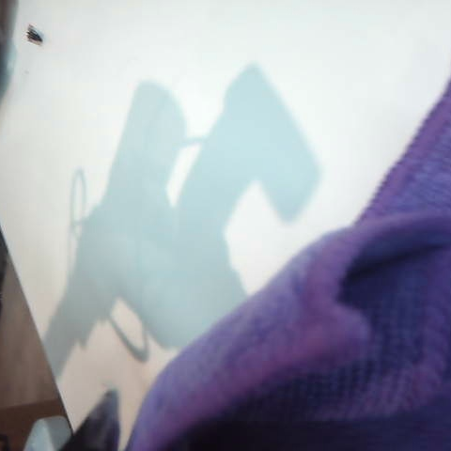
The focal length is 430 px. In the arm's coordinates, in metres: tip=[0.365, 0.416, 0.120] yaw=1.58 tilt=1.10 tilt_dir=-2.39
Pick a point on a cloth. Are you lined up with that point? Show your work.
Cloth: at (359, 351)
Going straight down, the gripper lands at: (323, 368)
Gap right in the image ≈ 0.012 m
Gap up in the image ≈ 0.007 m
Image right, in the arm's axes = (cos(yaw), sin(yaw)) = (cos(1.58), sin(1.58)) = (-0.009, 1.000)
Image up, in the arm's axes = (-sin(yaw), cos(yaw)) = (-1.000, -0.009)
Move = gap right * image right + gap up * image up = 0.012 * (-0.009, 1.000) + 0.007 * (-1.000, -0.009) = (-0.007, 0.012) m
New position = tip + move = (0.365, 0.416) + (-0.007, 0.012) = (0.358, 0.428) m
Distance to move = sqrt((-0.007)^2 + 0.012^2) = 0.014 m
Lined up (within 0.02 m)? 0.014 < 0.02, so yes
